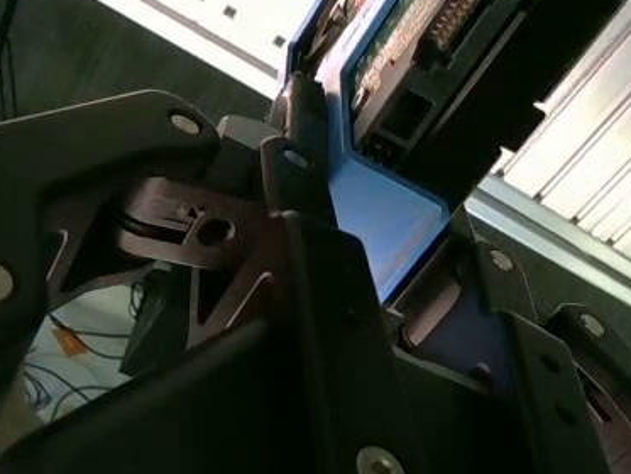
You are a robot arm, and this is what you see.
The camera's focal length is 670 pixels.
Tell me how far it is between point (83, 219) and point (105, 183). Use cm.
0.7 cm

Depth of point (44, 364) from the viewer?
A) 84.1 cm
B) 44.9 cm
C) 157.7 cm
C

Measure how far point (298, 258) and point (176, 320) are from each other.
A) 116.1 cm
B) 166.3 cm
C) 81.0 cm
A

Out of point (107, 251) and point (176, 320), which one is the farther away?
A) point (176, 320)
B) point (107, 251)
A

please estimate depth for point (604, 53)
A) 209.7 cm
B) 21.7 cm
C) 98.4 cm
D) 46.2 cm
D

